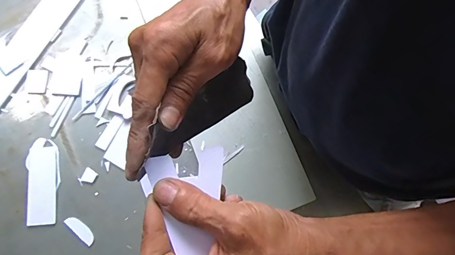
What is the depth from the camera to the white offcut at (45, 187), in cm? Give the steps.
Opposite edges: (42, 137), (44, 225)
Physical size across the view ≈ 12.6 cm
Apparent size = √((44 - 42)² + (225 - 137)²) = 88 px
Focal length ≈ 330 px
Distance from the camera = focal length · physical size / apparent size = 330 · 12.6 / 88 = 47.2 cm
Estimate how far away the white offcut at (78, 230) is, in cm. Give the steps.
Opposite edges: (68, 217), (93, 243)
Physical size across the view ≈ 5.0 cm
Apparent size = √((93 - 68)² + (243 - 217)²) = 36 px
Distance from the camera = focal length · physical size / apparent size = 330 · 5.0 / 36 = 45.8 cm
